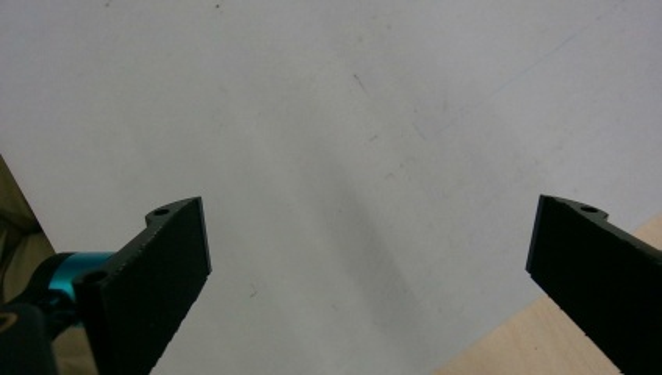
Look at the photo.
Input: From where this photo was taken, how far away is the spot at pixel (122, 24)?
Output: 247 millimetres
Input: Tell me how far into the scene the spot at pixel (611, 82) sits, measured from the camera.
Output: 227 millimetres
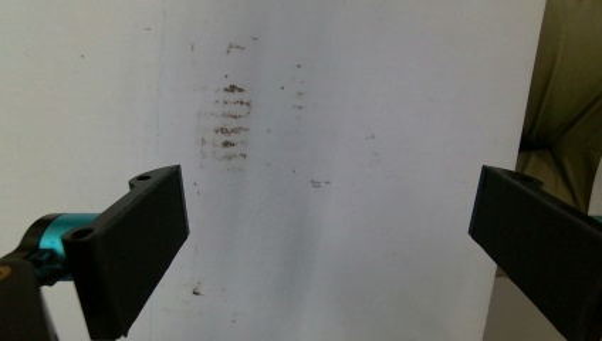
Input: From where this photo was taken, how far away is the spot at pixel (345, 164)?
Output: 258 millimetres
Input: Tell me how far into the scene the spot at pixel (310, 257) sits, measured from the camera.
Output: 268 millimetres
